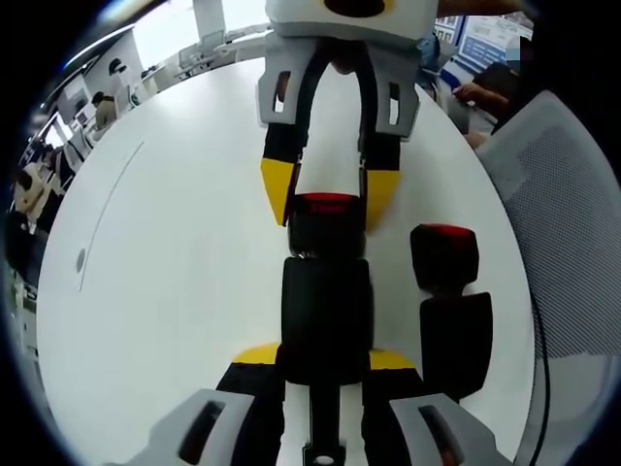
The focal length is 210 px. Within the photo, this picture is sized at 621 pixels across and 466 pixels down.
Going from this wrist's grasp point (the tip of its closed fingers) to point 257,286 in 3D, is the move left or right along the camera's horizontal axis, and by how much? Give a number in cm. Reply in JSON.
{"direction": "left", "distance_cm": 4.8}

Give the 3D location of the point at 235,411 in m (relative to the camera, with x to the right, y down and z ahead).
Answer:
(-0.027, 0.053, 0.047)

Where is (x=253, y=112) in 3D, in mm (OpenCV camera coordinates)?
(-92, -191, 231)

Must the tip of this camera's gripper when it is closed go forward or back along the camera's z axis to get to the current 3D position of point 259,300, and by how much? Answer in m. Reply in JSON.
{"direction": "forward", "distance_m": 0.021}

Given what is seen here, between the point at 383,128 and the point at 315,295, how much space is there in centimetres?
10.7

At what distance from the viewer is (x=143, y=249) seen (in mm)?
151

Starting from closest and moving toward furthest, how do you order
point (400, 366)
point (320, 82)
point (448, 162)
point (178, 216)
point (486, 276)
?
point (400, 366)
point (486, 276)
point (178, 216)
point (448, 162)
point (320, 82)

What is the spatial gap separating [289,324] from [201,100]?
16.84 inches

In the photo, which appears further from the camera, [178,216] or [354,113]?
[354,113]

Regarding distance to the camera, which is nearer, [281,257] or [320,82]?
[281,257]

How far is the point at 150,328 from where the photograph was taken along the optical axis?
0.123 meters

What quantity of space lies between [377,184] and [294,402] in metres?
0.155

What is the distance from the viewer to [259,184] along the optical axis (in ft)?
0.576

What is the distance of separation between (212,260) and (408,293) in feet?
0.499

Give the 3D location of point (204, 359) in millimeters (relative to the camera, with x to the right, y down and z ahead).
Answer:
(-85, 82, 117)

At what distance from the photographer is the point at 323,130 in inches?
8.18

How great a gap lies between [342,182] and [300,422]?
19.6cm

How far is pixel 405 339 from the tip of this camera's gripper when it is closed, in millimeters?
57

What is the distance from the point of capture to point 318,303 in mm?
105

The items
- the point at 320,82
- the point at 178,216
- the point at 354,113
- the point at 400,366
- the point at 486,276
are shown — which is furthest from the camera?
the point at 320,82

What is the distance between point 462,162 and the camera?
0.197 meters

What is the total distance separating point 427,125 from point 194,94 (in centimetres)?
46.6

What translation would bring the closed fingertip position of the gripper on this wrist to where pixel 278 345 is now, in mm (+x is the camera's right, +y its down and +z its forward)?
(-25, -7, -15)

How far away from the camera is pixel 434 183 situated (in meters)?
0.179

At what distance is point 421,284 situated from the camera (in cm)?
13.4

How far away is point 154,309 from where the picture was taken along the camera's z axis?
12.9 cm

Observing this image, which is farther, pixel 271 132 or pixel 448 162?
pixel 448 162
